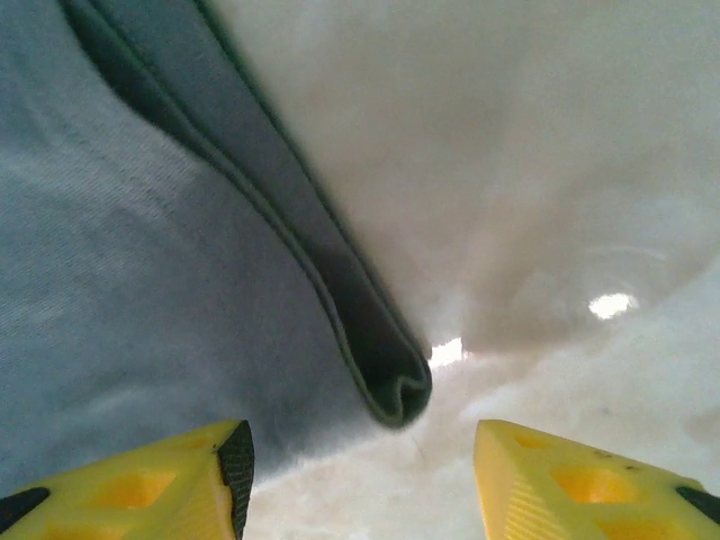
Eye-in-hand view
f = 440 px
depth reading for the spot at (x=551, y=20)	0.078 meters.
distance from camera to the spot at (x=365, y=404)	0.106 meters.
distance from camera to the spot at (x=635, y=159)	0.086 meters.
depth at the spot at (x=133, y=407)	0.125 meters.
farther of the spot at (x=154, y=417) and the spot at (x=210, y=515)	The spot at (x=154, y=417).
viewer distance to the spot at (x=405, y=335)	0.108 meters.
